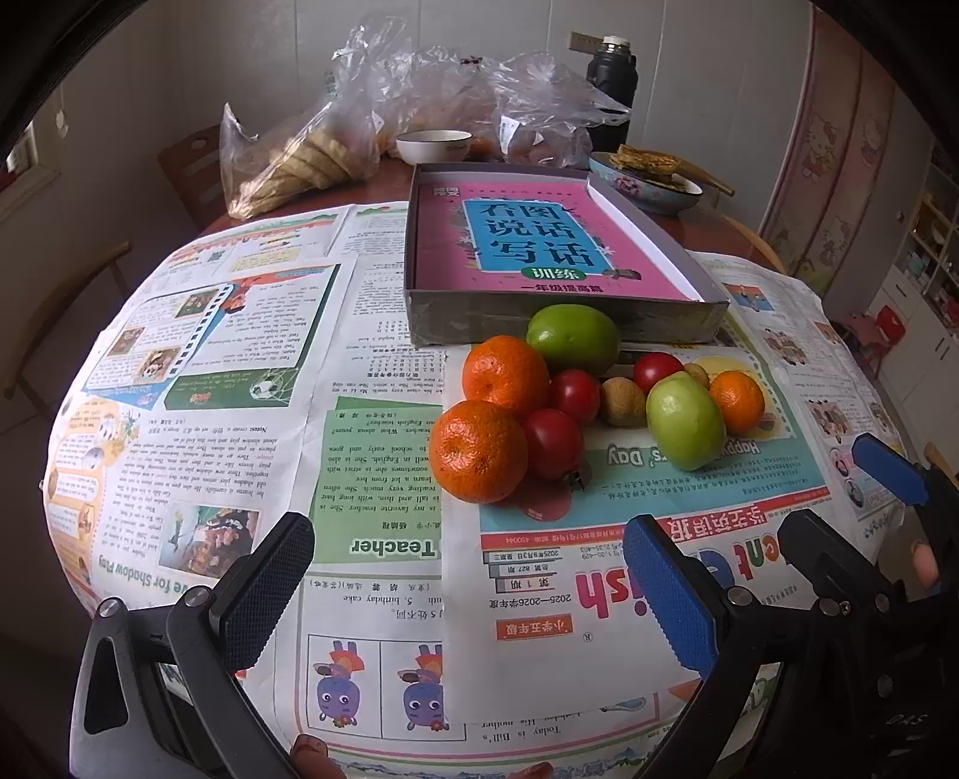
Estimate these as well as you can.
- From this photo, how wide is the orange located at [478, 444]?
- Something like 39 mm.
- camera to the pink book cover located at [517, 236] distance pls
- Depth: 305 mm.
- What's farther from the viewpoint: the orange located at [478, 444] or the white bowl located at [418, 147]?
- The white bowl, I'd say.
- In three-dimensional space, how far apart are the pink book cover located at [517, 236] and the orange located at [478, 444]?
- Somewhere around 240 mm.
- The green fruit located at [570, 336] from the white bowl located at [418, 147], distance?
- Just about 423 mm.
